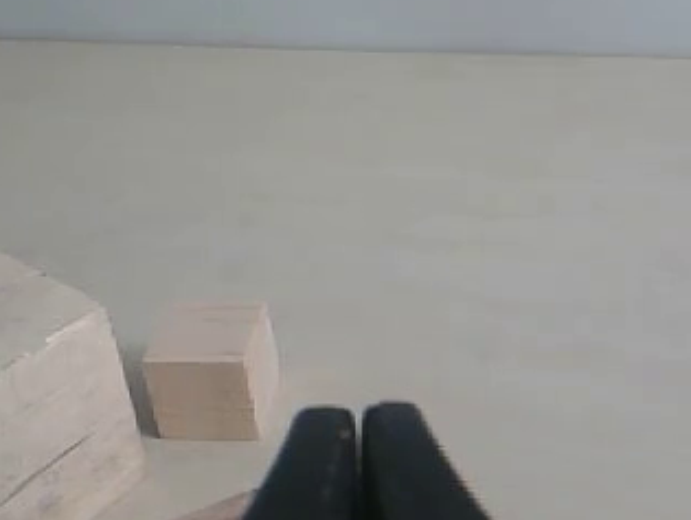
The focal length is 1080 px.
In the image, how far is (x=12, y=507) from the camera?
14.69 inches

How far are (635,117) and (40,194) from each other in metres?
0.340

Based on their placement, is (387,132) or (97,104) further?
(97,104)

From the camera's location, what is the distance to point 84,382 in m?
0.376

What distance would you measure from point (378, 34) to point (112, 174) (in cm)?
22.1

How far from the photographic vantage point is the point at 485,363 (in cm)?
44.3

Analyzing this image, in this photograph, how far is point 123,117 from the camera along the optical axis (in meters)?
0.688

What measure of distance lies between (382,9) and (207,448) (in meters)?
0.396

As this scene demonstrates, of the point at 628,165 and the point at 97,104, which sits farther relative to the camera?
the point at 97,104

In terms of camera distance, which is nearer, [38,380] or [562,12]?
[38,380]

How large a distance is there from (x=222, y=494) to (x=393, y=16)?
41.6 cm

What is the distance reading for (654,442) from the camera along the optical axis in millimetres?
397

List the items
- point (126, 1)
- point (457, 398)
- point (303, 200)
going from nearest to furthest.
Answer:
point (457, 398) < point (303, 200) < point (126, 1)

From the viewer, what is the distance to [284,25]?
29.67 inches

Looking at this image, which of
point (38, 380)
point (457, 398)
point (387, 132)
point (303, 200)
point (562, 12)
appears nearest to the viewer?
point (38, 380)

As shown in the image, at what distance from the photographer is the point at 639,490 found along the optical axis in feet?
1.244

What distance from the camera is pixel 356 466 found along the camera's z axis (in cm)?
10.3

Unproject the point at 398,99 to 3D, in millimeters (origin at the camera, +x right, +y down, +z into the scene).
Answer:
(33, -99, 665)

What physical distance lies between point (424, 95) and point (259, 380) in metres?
0.301

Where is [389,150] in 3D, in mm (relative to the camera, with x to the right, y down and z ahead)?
(25, -62, 610)

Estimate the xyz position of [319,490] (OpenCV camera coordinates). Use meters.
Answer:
(-0.002, 0.020, 0.097)

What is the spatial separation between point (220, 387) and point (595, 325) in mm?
160

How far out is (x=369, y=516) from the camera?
0.322ft
